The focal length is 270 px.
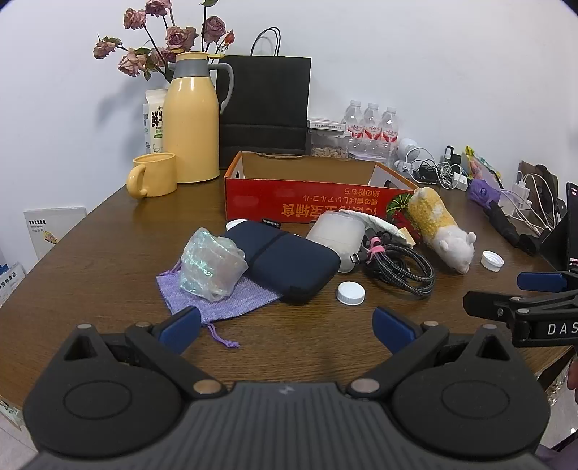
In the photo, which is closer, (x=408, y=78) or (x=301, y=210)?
(x=301, y=210)

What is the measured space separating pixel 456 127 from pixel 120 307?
112.6 centimetres

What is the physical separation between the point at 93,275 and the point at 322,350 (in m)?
0.279

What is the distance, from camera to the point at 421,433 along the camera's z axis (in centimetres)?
3.9

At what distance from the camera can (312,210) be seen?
1.365 feet

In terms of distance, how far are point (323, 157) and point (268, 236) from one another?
37.1 centimetres

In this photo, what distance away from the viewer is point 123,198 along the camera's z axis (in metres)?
0.501

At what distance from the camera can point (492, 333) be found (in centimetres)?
7.4

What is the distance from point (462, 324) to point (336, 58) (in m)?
0.811

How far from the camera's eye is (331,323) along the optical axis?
0.795 ft

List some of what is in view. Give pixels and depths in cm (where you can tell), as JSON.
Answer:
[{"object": "coiled braided cable", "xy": [400, 267]}, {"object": "navy zip case", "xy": [289, 264], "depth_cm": 26.2}, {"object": "crumpled clear bag", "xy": [211, 265]}, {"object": "plush hamster", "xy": [442, 228], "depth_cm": 34.0}, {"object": "lilac pouch", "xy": [231, 298], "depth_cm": 25.7}, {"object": "frosted white case", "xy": [338, 231], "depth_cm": 32.2}]

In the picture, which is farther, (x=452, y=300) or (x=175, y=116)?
(x=175, y=116)

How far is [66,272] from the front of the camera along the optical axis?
0.266 meters

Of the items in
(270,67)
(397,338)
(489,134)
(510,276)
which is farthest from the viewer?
(489,134)

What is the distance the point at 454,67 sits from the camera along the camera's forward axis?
2.315ft

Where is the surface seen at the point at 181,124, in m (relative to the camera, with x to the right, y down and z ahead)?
(-0.234, -0.256, 0.523)

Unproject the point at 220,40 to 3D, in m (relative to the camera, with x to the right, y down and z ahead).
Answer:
(-0.198, -0.590, 0.615)

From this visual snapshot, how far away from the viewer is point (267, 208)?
16.05 inches
